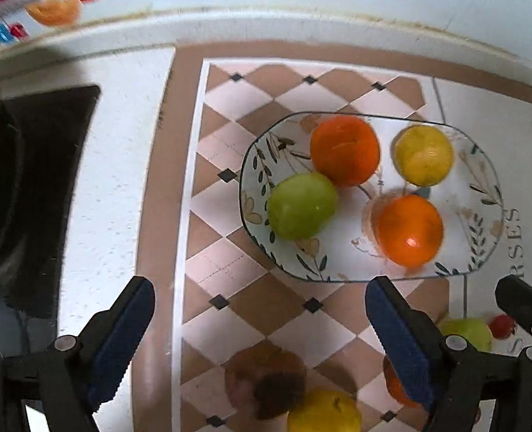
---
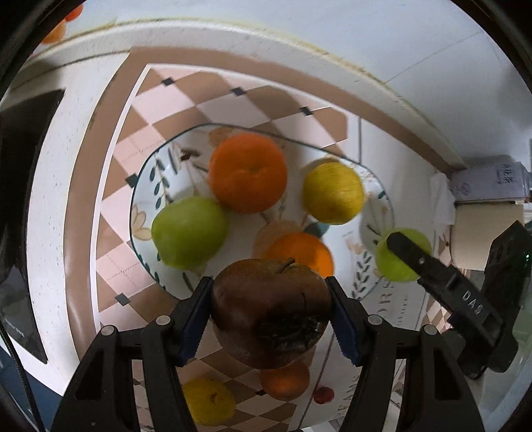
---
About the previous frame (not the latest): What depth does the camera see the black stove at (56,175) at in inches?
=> The camera is 11.2 inches from the black stove at (56,175).
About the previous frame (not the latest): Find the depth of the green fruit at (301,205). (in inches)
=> It's 9.0 inches away.
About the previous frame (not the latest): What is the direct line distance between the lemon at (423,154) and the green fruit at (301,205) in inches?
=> About 4.7 inches apart.
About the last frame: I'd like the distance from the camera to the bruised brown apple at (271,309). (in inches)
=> The depth is 3.0 inches.
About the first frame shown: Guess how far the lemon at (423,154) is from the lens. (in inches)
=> The camera is 9.4 inches from the lemon at (423,154).
